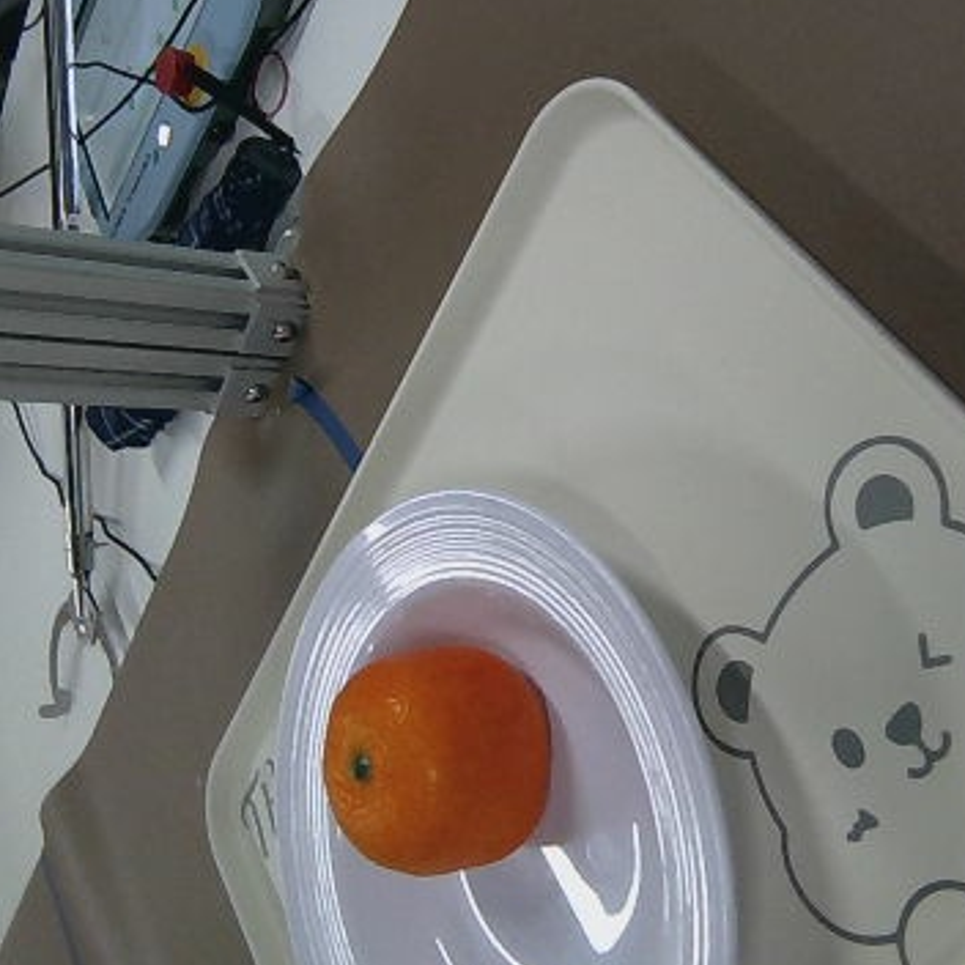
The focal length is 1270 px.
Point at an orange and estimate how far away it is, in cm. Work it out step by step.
Pixel: (437, 736)
Edges: (324, 760), (549, 760)
Span in the image = 549 − 324 = 225 px
True span ≈ 7.0 cm
Distance from the camera = focal length × true span ÷ span in the image = 1270 × 7.0 ÷ 225 = 39.5 cm
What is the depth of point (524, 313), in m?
0.422
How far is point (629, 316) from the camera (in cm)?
38.6
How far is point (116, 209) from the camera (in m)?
0.874
